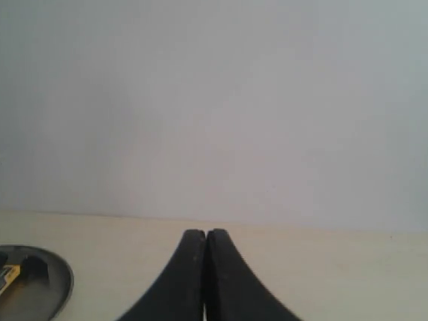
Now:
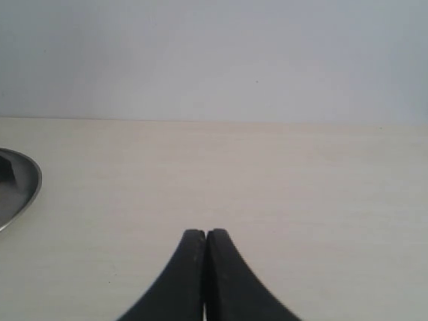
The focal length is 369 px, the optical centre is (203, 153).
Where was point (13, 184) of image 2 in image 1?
[47, 284]
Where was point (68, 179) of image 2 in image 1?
[96, 281]
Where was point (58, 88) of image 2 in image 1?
[90, 189]
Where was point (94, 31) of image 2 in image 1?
[126, 142]
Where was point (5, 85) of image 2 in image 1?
[44, 185]
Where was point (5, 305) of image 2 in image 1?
out of view
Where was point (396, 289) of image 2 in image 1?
out of view
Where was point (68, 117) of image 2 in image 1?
[97, 213]
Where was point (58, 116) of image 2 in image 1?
[88, 213]
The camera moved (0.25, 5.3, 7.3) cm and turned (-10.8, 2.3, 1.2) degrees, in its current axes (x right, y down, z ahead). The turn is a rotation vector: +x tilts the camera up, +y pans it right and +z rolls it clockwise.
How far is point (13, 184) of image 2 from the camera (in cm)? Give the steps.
Match in image 1: (47, 284)
Lens distortion: small
With the camera's turn undone = (47, 284) rotated by (10.8, -2.3, -1.2) degrees = (39, 215)
Parallax in y = 215 - 184 = 31 px
Pixels from centre = 215 - 153 = 62 px
Depth = (focal length · move down - pixels from centre · move ahead) / parallax = (369 · 5.3 - 62 · 7.3) / 31 = (1955.7 - 452.6) / 31 = 1503.1 / 31 = 48.5 cm
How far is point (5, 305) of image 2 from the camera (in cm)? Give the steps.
Match in image 1: out of view, so can't triangulate
Depth ≈ 33.0 cm
